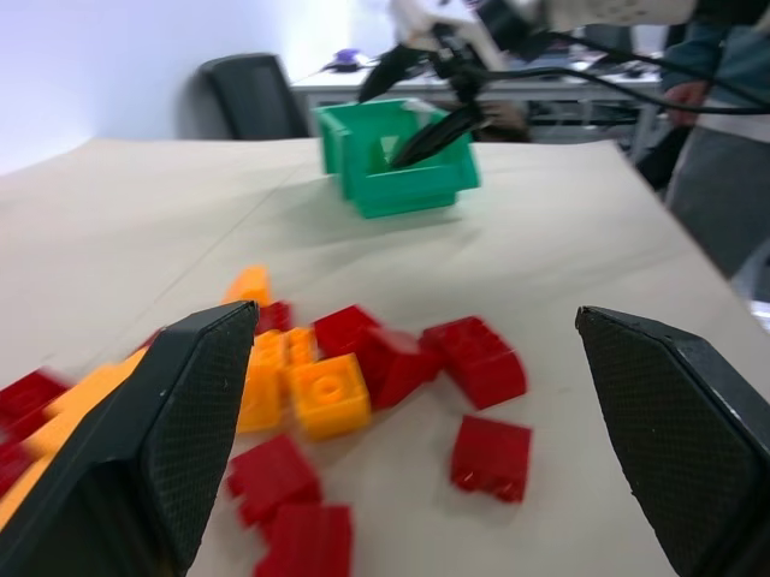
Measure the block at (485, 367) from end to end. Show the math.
Actual span ~ 5.1 cm
Edge pixels: (447, 323), (511, 398)
Span in pixels = sqrt((511 - 447)**2 + (398 - 323)**2) = 99 px
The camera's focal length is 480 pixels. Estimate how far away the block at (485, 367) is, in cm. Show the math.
Depth = focal length * actual span / span in pixels = 480 * 5.1 / 99 = 24.7 cm
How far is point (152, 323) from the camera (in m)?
0.327
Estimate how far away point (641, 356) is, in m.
0.079
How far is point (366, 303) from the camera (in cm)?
33.5
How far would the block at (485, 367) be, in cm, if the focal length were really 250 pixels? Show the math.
Depth = focal length * actual span / span in pixels = 250 * 5.1 / 99 = 12.9 cm
